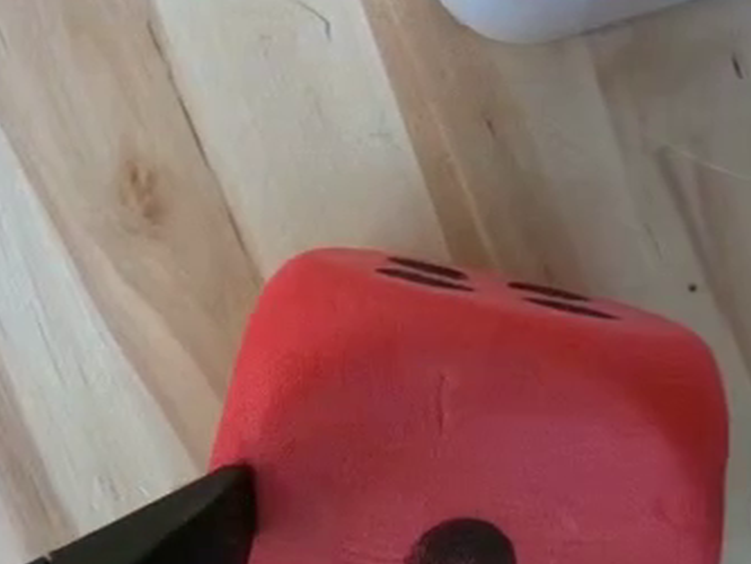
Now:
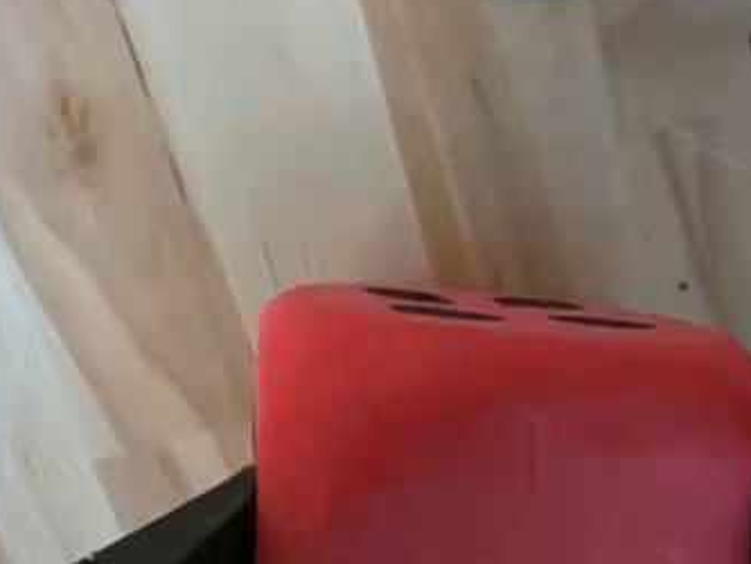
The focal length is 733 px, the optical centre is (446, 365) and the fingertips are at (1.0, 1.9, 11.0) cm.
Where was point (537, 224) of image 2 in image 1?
[553, 236]
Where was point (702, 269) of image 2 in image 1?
[709, 272]
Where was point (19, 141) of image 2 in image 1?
[97, 208]
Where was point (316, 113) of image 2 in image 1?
[351, 161]
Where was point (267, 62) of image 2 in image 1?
[306, 124]
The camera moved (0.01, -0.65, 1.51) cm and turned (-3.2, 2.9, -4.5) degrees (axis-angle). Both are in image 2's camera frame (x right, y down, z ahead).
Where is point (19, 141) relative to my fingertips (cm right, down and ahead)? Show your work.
Same point in image 1: (97, 208)
Lens distortion: small
Corrected for the turn = (97, 208) rotated by (3.2, -2.9, 4.5) degrees = (60, 130)
Parallax in x = 60 - 19 = 41 px
Pixels from centre = 60 - 446 = -386 px
Depth = (focal length * move right - pixels from centre * move ahead) / parallax = (733 * 0.01 - (-386) * 1.51) / 41 = (7.33 - (-582.86)) / 41 = 590.19 / 41 = 14.4 cm
Right of the camera = (x - centre x) * depth / focal length = (19 - 446) * 14.4 / 733 = -8.4 cm
Down from the camera = (y - centre y) * depth / focal length = (141 - 365) * 14.4 / 733 = -4.4 cm
From the fingertips = (right, down, depth) - fingertips = (-8.4, -4.4, 14.4) - (1.0, 1.9, 11.0) = (-9.4, -6.3, 3.4) cm
Is that point where the fingertips would close? no
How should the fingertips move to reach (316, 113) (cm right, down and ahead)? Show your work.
Same point in image 1: (351, 161)
Lens distortion: small
Corrected for the turn = (351, 161) rotated by (3.2, -2.9, 4.5) degrees = (329, 106)
Parallax in x = 329 - 316 = 13 px
Pixels from centre = 329 - 446 = -117 px
Depth = (focal length * move right - pixels from centre * move ahead) / parallax = (733 * 0.01 - (-117) * 1.51) / 13 = (7.33 - (-176.67)) / 13 = 184 / 13 = 14.2 cm
Right of the camera = (x - centre x) * depth / focal length = (316 - 446) * 14.2 / 733 = -2.5 cm
Down from the camera = (y - centre y) * depth / focal length = (113 - 365) * 14.2 / 733 = -4.9 cm
From the fingertips = (right, down, depth) - fingertips = (-2.5, -4.9, 14.2) - (1.0, 1.9, 11.0) = (-3.5, -6.8, 3.2) cm
Is that point where the fingertips would close? no
